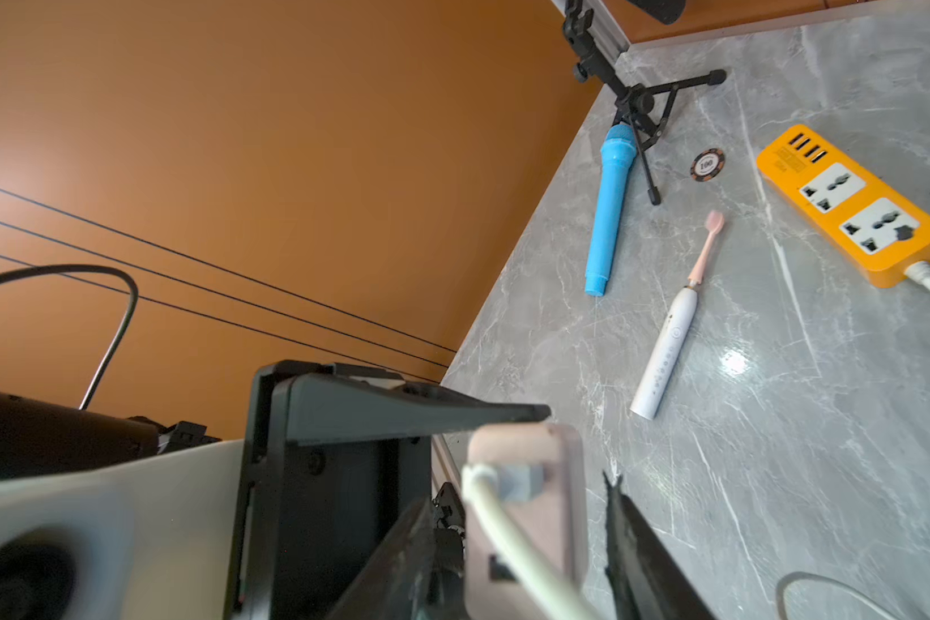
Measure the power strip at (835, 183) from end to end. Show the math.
True size ≈ 15.6 cm
Opposite edges: (784, 132), (914, 263)
Size in pixels = √((914 − 784)² + (263 − 132)²) = 185 px
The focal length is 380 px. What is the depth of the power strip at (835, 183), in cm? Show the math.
Depth = focal length × true size ÷ size in pixels = 380 × 15.6 ÷ 185 = 32.0 cm
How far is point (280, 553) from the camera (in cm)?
11.3
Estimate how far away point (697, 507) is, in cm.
34.4
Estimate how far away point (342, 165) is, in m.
0.578
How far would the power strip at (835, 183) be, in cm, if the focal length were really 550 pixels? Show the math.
Depth = focal length × true size ÷ size in pixels = 550 × 15.6 ÷ 185 = 46.4 cm
